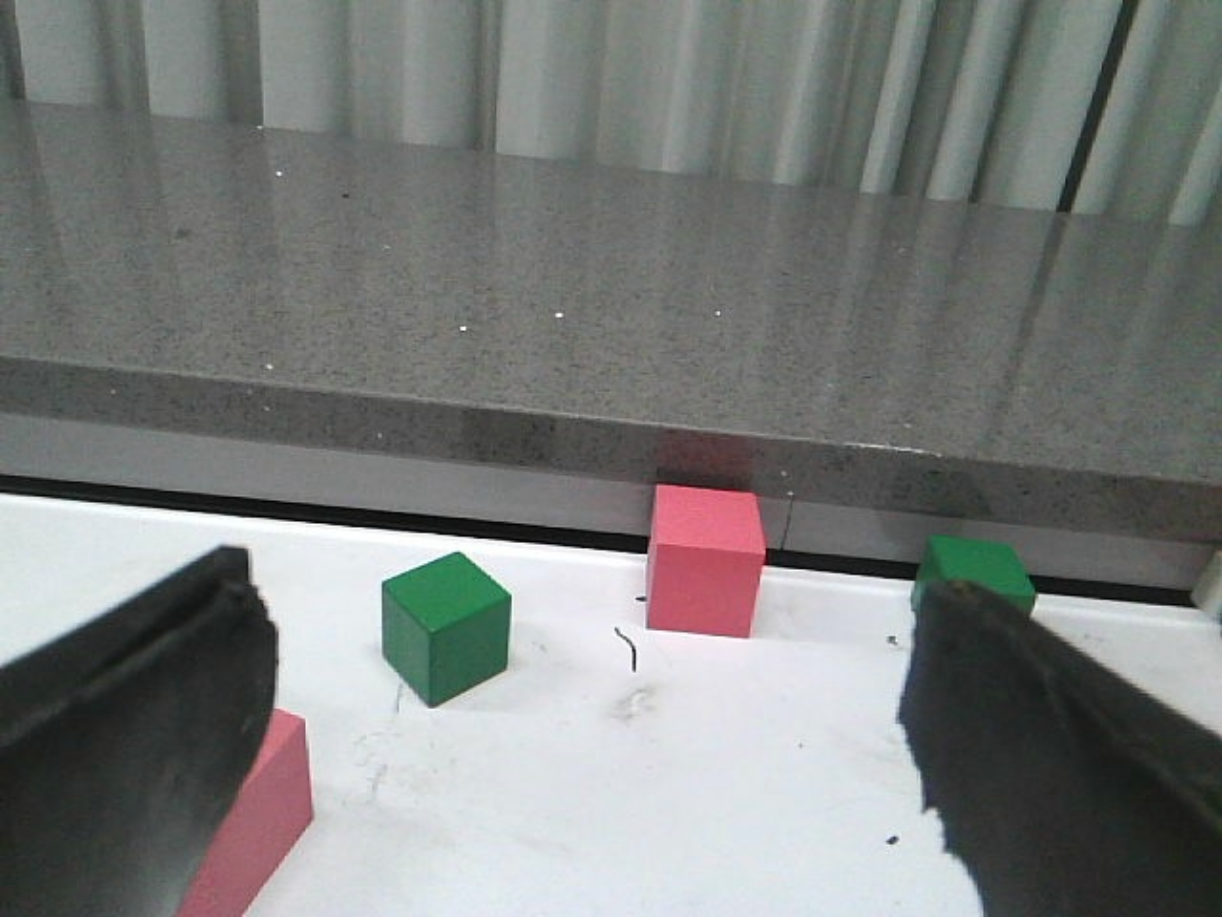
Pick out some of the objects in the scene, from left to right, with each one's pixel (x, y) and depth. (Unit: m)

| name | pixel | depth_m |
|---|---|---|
| red cube | [273, 807] | 0.368 |
| green cube | [445, 623] | 0.448 |
| red cube | [707, 549] | 0.501 |
| green cube | [993, 566] | 0.532 |

